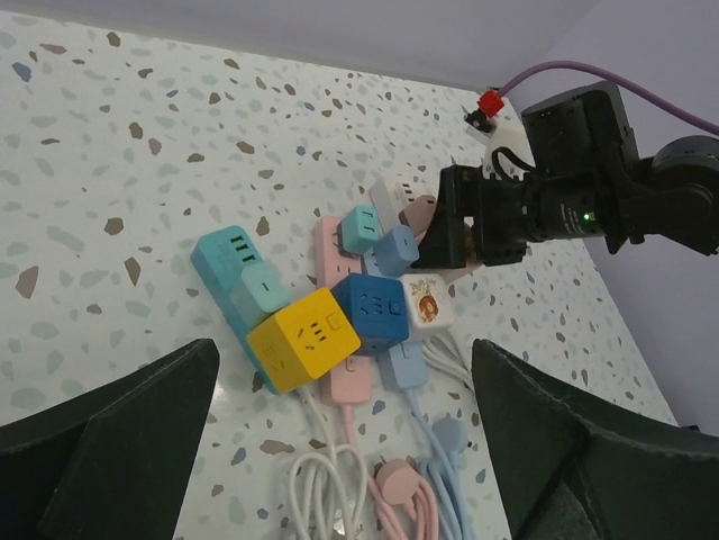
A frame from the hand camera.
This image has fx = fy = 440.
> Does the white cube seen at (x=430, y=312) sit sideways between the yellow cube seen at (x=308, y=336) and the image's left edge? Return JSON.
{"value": "no"}
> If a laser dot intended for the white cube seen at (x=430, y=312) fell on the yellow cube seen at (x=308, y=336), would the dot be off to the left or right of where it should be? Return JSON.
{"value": "left"}
